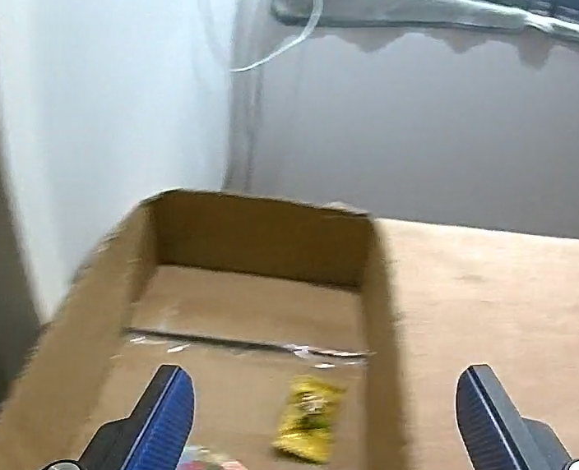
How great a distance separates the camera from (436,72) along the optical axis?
0.788m

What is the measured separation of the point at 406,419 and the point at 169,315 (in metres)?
0.186

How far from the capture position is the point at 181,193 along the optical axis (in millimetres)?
357

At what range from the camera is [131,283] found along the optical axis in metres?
0.330

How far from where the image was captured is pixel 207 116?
640 millimetres

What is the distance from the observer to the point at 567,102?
78.8 cm

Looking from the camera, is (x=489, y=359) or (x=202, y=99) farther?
(x=202, y=99)

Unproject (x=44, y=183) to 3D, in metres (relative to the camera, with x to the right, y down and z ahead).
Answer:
(-0.118, -0.025, 0.222)

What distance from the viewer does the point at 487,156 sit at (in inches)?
33.45

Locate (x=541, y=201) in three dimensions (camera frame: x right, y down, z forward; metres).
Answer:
(0.481, -0.066, 0.885)

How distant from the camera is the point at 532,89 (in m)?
0.785

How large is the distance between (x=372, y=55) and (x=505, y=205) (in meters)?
0.378

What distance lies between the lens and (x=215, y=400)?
27.5 centimetres

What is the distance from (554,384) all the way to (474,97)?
62.4cm

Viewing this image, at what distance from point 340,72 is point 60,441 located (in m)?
0.716

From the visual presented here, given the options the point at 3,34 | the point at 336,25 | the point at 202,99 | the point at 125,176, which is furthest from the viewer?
the point at 336,25

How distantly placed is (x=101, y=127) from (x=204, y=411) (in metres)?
0.184

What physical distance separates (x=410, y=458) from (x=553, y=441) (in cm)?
10.8

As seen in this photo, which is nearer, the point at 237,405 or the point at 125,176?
the point at 237,405

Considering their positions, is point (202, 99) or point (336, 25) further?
point (336, 25)

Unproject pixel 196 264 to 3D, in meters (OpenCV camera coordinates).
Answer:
(-0.070, 0.022, 0.378)

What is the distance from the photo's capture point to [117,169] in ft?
1.118

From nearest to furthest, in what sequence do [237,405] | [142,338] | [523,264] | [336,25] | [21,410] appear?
[21,410]
[237,405]
[142,338]
[523,264]
[336,25]
